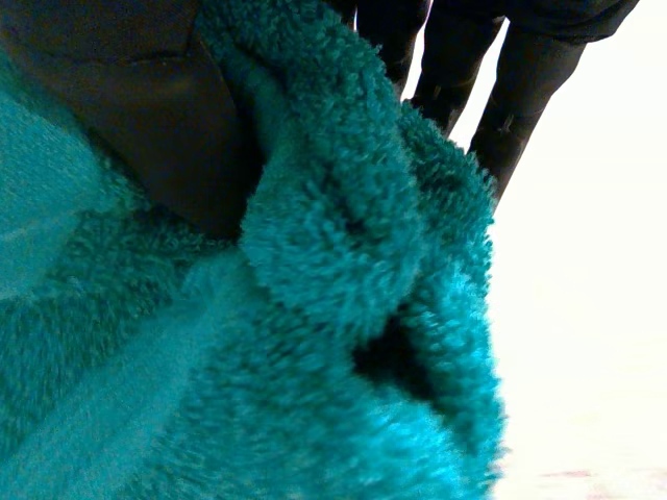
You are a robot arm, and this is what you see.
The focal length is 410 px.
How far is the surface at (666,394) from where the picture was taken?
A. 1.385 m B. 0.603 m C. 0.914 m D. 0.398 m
B.

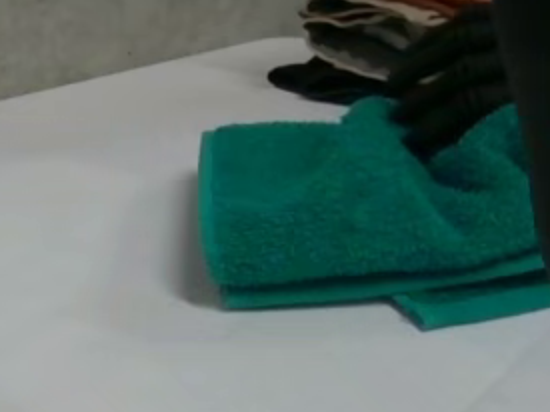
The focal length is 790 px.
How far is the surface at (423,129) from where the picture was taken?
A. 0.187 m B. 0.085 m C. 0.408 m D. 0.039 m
C.

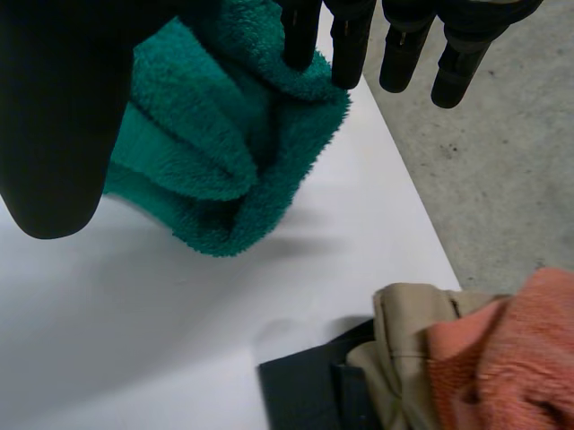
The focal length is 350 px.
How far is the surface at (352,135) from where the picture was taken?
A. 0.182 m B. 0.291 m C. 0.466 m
C.

